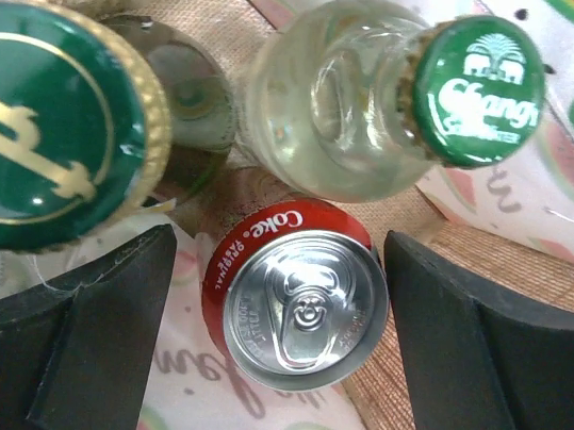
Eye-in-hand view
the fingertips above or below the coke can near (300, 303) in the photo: Above.
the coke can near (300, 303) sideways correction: 7 mm right.
